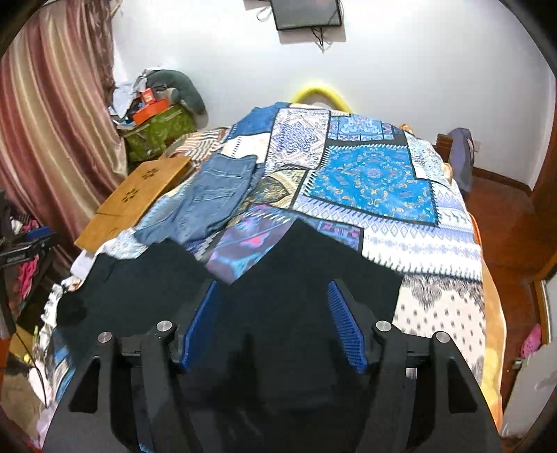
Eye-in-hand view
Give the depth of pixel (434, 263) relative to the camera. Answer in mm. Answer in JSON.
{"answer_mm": 258}

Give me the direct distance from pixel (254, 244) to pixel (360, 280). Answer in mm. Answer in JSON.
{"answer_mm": 153}

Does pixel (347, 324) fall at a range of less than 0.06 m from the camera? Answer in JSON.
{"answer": false}

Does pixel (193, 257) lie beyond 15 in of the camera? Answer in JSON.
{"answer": false}

